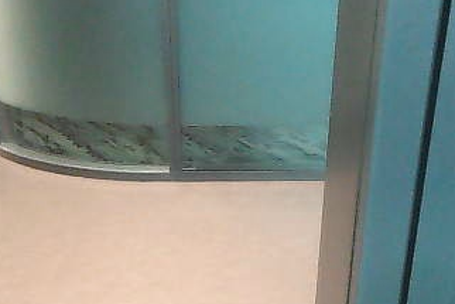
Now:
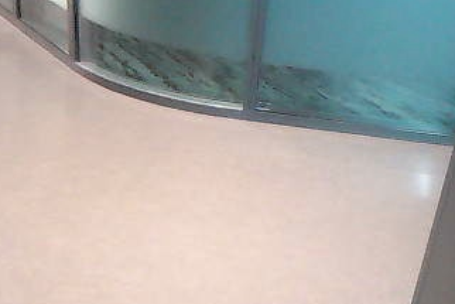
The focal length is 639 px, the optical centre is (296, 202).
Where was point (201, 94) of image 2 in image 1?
[126, 160]
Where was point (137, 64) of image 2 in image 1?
[59, 137]
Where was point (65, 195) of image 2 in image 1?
[3, 286]
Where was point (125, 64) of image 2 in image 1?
[46, 139]
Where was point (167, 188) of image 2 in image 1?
[105, 263]
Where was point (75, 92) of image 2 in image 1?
[0, 175]
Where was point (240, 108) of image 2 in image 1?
[167, 170]
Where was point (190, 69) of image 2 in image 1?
[112, 135]
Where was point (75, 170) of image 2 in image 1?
[10, 258]
